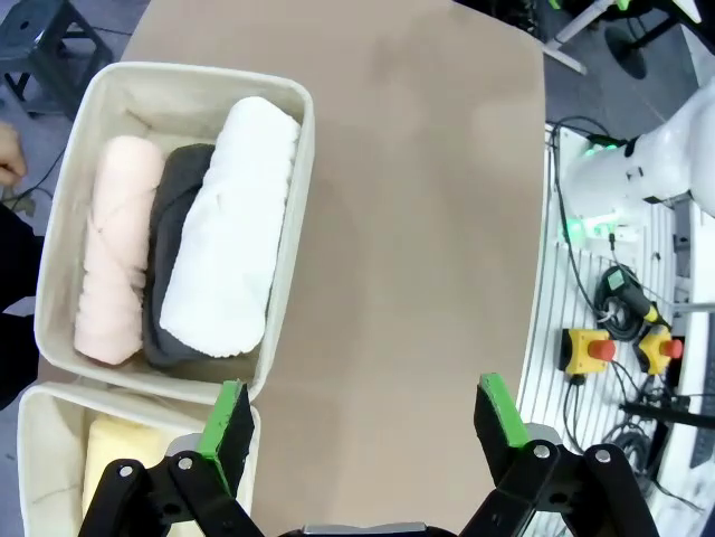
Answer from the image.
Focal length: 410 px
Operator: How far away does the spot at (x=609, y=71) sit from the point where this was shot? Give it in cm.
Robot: The estimated depth of the spot at (x=609, y=71) from the camera is 134.6 cm.
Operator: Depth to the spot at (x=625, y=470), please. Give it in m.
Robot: The estimated depth of the spot at (x=625, y=470) from the camera is 0.078 m.
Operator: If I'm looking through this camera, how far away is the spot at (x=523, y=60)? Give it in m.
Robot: The spot at (x=523, y=60) lies at roughly 0.476 m from the camera.
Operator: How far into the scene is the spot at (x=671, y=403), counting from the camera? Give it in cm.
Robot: From where the picture was taken, the spot at (x=671, y=403) is about 64.2 cm away.
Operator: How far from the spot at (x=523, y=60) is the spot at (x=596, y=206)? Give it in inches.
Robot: The straight-line distance between the spot at (x=596, y=206) and the spot at (x=523, y=60) is 12.3 in.
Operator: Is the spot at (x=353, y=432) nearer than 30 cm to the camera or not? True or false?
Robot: False.
